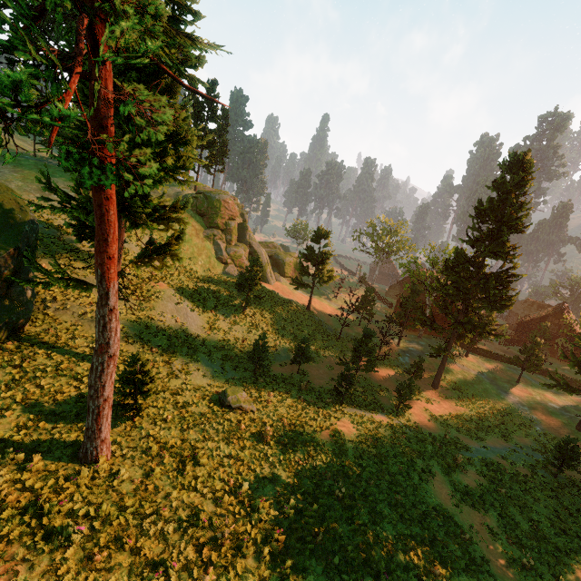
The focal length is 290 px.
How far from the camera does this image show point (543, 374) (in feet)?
132

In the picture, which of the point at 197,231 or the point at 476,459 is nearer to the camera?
the point at 476,459

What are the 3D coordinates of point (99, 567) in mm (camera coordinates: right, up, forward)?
(-5011, -7272, 7617)

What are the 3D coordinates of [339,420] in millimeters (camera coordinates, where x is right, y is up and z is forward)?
(3513, -9249, 20625)

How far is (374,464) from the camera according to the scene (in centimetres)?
1753

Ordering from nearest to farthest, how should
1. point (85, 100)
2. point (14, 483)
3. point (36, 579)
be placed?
point (36, 579)
point (14, 483)
point (85, 100)

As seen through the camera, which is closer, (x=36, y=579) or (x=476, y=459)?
(x=36, y=579)

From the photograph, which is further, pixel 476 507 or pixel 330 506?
pixel 476 507

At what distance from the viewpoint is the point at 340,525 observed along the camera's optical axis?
39.5 feet

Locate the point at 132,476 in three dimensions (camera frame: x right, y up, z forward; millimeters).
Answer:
(-5837, -6840, 10703)

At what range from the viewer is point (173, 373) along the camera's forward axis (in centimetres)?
1844

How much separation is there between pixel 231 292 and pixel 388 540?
1024 inches

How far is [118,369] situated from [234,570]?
38.9 feet

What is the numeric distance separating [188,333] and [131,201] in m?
14.6

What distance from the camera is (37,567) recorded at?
7.16 meters

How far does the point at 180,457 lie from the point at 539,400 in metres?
39.1

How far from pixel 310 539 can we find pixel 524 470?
20.6 meters

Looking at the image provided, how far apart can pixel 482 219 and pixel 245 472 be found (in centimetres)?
2945

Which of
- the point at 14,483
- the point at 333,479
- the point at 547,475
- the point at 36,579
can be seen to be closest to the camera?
the point at 36,579

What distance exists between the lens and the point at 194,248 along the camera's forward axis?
38.6 meters

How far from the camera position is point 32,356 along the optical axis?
14.2 metres

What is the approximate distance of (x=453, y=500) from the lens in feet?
57.0

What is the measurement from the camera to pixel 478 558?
46.6 ft
